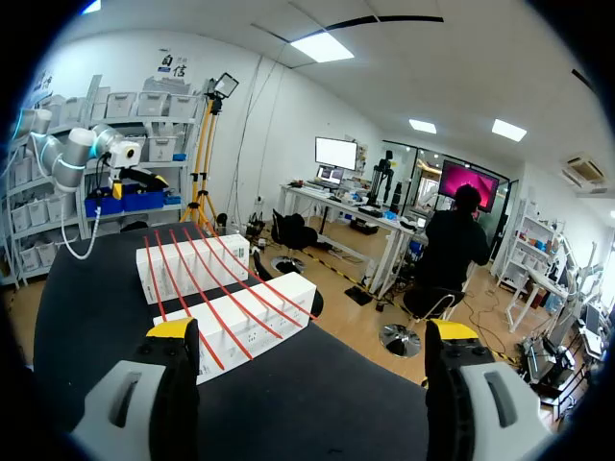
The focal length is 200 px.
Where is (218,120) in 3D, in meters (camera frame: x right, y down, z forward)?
(-1.168, -1.427, 2.031)

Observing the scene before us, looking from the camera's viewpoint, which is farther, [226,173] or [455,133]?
[455,133]

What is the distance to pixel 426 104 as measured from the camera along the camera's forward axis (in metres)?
2.518

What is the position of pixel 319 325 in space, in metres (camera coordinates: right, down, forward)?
(0.053, 0.681, 1.430)

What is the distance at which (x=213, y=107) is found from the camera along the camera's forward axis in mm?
1499

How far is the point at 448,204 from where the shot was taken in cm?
231.2

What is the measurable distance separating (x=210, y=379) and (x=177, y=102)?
2029 millimetres

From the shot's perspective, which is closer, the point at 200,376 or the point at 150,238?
the point at 200,376

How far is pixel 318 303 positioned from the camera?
3.372ft

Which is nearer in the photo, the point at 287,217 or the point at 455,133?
the point at 287,217

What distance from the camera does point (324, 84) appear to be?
292.5 cm

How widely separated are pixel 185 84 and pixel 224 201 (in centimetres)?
169.7

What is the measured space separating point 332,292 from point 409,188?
4.802m

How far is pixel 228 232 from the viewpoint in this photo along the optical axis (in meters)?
2.157

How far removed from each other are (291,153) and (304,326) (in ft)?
10.665

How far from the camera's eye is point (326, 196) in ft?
7.339

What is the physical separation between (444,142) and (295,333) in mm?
5838

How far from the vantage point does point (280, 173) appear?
3194 millimetres

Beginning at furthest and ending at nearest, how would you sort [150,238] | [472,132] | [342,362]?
[472,132]
[150,238]
[342,362]

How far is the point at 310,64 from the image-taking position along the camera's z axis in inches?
87.87

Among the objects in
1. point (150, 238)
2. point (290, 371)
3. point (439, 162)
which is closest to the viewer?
point (290, 371)

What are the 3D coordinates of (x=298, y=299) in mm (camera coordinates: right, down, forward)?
(-24, 109, 335)

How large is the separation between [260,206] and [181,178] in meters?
1.423
